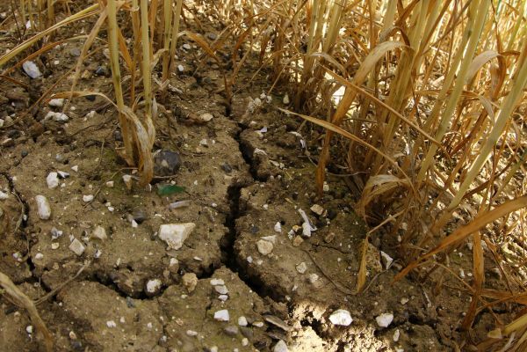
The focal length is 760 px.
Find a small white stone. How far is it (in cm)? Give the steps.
Pixel: (176, 233)
Opposite edges: (160, 238), (195, 227)
Span in the image = √((195 − 160)² + (238 − 227)²) = 37 px
Real span ≈ 2.3 cm
Distance from the camera = focal length × real span ÷ span in the image = 760 × 2.3 ÷ 37 = 47.2 cm
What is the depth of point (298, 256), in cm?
48.2
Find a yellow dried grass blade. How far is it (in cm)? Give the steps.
Pixel: (348, 135)
Opposite edges: (279, 107), (415, 188)
Span in the image = √((415 − 279)² + (188 − 107)²) = 158 px
Real span ≈ 9.2 cm
Distance from the camera = focal length × real span ÷ span in the image = 760 × 9.2 ÷ 158 = 44.3 cm
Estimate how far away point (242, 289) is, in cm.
46.5
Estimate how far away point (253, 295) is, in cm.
46.3
